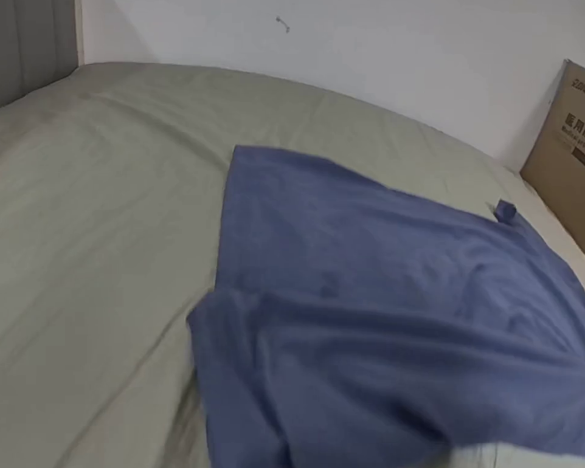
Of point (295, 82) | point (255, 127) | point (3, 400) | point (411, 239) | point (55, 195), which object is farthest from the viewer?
point (295, 82)

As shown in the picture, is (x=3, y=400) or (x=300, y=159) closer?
(x=3, y=400)

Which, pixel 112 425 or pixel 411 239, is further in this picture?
pixel 411 239

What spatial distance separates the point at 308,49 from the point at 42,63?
2.316 ft

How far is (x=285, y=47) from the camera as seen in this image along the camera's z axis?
95.4 centimetres

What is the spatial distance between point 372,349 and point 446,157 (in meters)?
0.69

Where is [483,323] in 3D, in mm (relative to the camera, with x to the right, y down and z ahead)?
(190, 70, 306)

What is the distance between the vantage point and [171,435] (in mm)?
142

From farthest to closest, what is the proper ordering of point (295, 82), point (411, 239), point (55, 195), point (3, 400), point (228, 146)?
point (295, 82)
point (228, 146)
point (411, 239)
point (55, 195)
point (3, 400)

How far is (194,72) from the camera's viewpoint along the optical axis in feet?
2.77

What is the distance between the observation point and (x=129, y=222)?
0.898 feet

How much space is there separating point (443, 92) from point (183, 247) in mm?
1065

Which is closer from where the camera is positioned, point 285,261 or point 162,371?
point 162,371

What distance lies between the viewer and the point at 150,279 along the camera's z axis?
226 mm

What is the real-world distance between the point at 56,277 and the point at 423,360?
27.4 cm

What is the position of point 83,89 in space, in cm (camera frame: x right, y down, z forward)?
(-40.4, -33.9, 61.7)

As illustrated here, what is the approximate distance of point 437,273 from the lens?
345 mm

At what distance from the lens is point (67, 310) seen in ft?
0.60

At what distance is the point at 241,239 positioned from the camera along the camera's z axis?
0.29 m

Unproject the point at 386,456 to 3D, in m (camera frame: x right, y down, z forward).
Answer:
(0.063, 0.120, 0.170)

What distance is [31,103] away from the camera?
53.1cm

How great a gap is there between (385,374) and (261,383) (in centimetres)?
8.7

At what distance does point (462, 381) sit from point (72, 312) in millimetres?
286
